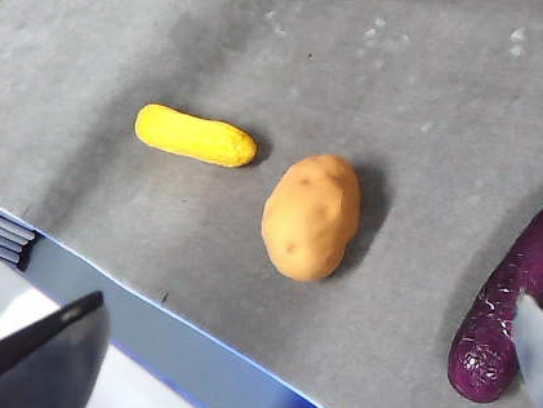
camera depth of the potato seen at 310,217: 38.5 centimeters.
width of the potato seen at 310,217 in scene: 6.8 centimeters.
